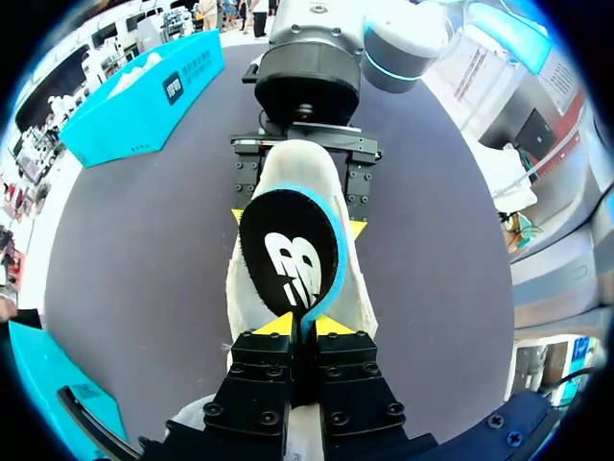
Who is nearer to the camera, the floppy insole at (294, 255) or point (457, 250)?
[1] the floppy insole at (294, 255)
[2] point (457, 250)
[1] the floppy insole at (294, 255)
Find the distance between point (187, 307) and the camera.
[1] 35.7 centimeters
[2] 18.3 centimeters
[2] 18.3 centimeters
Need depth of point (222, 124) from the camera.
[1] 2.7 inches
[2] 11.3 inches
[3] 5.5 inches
[2] 11.3 inches
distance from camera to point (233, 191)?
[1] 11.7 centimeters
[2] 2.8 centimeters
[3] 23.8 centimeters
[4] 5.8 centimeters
[3] 23.8 centimeters
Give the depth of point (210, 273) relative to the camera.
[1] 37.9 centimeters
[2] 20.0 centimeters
[2] 20.0 centimeters
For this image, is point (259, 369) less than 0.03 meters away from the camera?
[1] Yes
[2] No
[2] No
